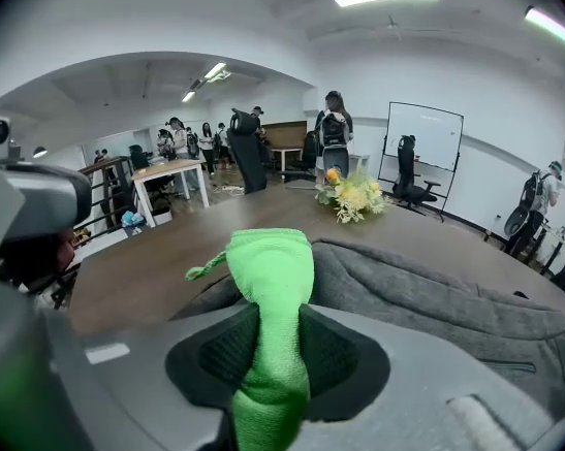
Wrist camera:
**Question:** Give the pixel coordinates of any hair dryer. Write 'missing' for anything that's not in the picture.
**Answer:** missing

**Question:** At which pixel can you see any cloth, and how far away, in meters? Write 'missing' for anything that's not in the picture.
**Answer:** 270,270, 0.10 meters

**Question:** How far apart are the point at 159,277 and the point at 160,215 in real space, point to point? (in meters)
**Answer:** 1.81 meters

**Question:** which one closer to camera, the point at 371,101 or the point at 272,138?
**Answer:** the point at 371,101

